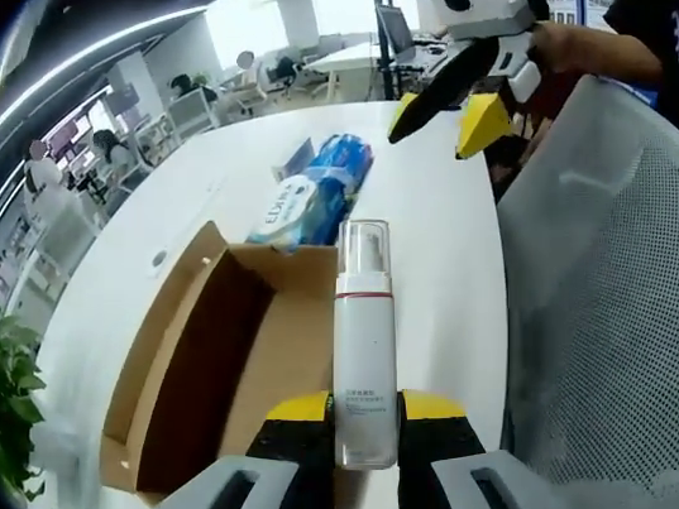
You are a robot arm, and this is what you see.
Along the camera's viewing axis, the white table at x=448, y=299 is 29 cm out.
Measured in 3D, the distance from the bottle at x=364, y=339 to the white table at x=448, y=299 is 20 cm.
Side to side, the width of the bottle at x=364, y=339 is about 3 cm.
